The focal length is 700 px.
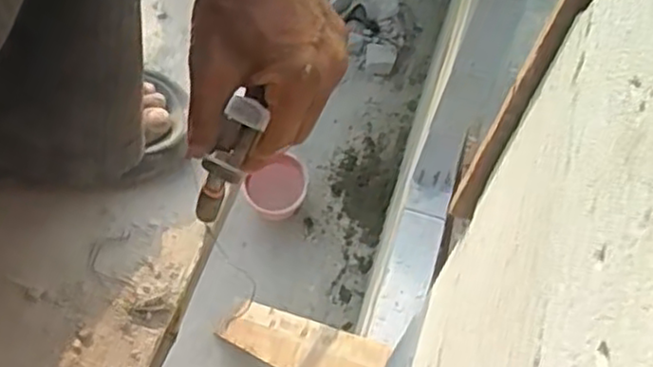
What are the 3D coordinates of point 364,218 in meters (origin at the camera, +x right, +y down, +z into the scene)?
(0.146, 0.136, 2.736)

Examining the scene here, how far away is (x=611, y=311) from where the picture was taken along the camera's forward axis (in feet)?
0.60

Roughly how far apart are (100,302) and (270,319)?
61.61 inches

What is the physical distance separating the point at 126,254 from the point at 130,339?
69 mm

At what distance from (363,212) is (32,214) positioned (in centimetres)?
223.1

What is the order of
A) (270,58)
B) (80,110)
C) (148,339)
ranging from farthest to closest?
1. (148,339)
2. (80,110)
3. (270,58)

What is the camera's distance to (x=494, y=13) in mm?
1212

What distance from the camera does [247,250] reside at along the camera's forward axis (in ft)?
8.54

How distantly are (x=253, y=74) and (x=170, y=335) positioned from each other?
0.27 meters

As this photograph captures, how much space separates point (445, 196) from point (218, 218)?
1.20 metres

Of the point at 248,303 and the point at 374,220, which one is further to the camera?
the point at 374,220

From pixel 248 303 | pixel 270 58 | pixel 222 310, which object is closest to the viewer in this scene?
pixel 270 58

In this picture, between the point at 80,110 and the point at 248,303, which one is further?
the point at 248,303

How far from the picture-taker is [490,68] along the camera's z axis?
51.71 inches

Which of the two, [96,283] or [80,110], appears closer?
[80,110]

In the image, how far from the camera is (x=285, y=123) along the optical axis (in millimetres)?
360

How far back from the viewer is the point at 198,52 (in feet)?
1.19

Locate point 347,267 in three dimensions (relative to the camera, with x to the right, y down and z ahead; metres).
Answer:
(0.076, 0.311, 2.583)

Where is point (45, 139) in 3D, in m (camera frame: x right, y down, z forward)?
(-0.177, -0.028, 0.424)

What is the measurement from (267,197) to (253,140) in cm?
226.3

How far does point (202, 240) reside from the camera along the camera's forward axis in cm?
55.6

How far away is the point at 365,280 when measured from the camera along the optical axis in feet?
8.32

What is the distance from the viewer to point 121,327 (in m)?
0.51
